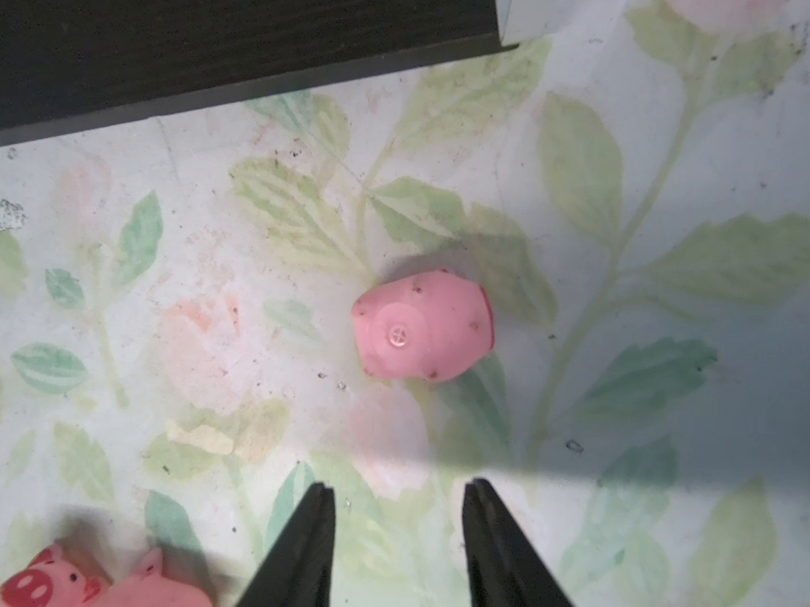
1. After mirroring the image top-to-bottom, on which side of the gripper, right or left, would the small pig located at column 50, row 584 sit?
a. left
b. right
a
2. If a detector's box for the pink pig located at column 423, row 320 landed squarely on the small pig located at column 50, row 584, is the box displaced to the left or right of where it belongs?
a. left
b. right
a
